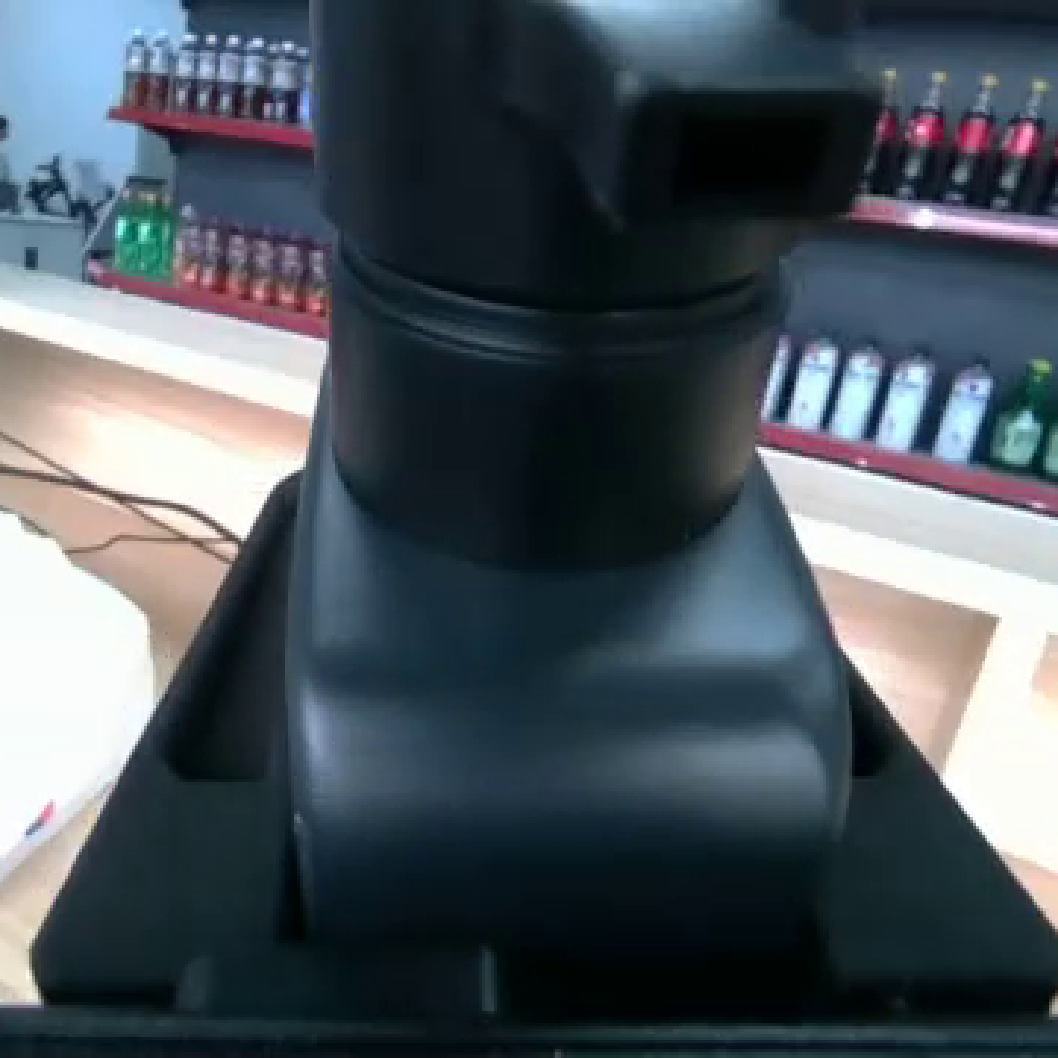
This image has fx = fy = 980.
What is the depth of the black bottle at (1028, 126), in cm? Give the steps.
Physical size ≈ 20.9 cm
Endpoints: (1011, 209), (1038, 80)
Apparent size = √((1038 - 1011)² + (209 - 80)²) = 132 px
Depth = focal length × physical size / apparent size = 980 × 20.9 / 132 = 155.2 cm
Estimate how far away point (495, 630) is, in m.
0.068
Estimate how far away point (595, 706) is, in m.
0.065
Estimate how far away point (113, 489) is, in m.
0.794
